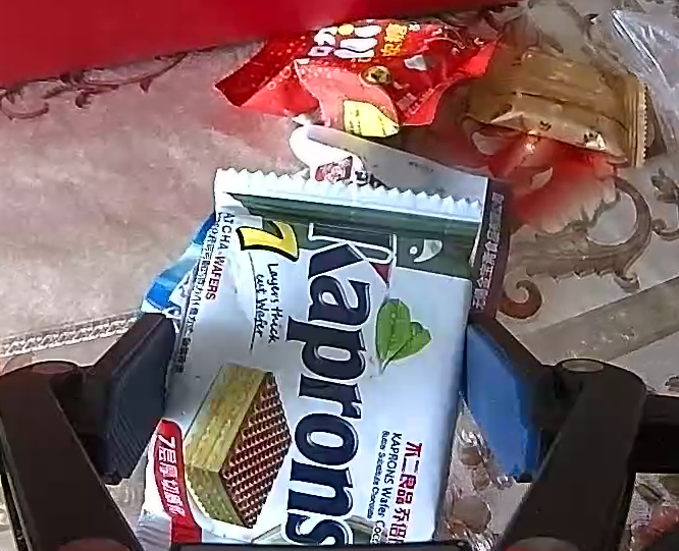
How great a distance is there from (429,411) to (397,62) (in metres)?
0.164

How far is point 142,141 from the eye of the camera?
11.17 inches

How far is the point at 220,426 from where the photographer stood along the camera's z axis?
139mm

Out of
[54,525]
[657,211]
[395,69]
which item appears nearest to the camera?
[54,525]

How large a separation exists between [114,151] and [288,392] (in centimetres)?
17.2

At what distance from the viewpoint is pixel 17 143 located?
0.902 feet

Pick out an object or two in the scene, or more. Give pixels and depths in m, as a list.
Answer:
- wafer pack (324, 367): 0.142 m

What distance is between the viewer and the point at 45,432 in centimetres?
8.5

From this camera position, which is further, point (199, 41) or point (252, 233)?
point (199, 41)

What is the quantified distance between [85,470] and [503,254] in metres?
0.220

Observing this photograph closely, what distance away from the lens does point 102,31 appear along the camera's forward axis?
0.278 meters

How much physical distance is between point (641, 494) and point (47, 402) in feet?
0.690

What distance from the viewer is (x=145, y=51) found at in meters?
0.296

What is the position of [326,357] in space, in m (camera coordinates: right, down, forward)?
(-0.002, 0.016, 0.143)

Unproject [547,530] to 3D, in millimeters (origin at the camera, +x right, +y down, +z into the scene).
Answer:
(20, 25, 69)

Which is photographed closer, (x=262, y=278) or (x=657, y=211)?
(x=262, y=278)

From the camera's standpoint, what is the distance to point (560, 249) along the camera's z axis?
0.924 ft

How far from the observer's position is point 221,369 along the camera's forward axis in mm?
142
